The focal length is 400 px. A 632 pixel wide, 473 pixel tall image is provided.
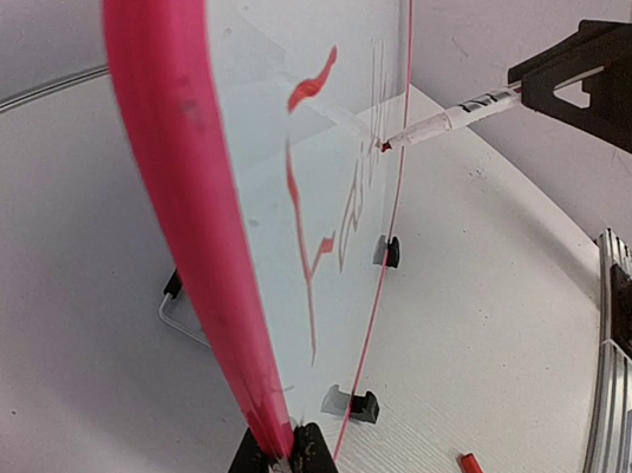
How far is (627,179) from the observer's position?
0.58 m

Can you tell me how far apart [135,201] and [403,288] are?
25.6 cm

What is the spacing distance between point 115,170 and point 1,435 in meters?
0.24

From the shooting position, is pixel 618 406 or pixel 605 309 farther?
pixel 605 309

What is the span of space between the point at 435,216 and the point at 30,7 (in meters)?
0.52

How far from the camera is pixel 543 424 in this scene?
0.33 metres

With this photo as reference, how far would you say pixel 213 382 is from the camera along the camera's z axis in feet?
0.83

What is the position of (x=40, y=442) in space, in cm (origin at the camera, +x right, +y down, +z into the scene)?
(-16.3, 12.7, 18.0)

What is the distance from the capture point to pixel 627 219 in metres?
0.61

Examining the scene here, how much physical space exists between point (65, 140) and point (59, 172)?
4.5 centimetres

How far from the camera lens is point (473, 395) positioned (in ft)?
1.07

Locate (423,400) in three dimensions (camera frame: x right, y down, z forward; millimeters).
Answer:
(90, 134, 304)

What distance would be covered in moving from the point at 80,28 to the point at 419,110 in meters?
0.53

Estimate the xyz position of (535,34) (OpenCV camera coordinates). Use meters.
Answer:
(0.384, -0.342, 0.564)

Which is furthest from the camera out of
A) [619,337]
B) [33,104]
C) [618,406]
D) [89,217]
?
[619,337]

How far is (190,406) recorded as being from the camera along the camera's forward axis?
237 mm

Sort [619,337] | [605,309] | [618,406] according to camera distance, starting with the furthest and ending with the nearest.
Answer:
[605,309] > [619,337] > [618,406]

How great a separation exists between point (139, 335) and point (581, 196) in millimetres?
753

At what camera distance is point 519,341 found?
1.281ft

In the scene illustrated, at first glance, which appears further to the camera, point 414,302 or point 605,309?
point 605,309

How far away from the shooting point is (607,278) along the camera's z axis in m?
0.55

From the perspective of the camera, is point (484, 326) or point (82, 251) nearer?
point (82, 251)

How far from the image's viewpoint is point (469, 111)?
0.533ft
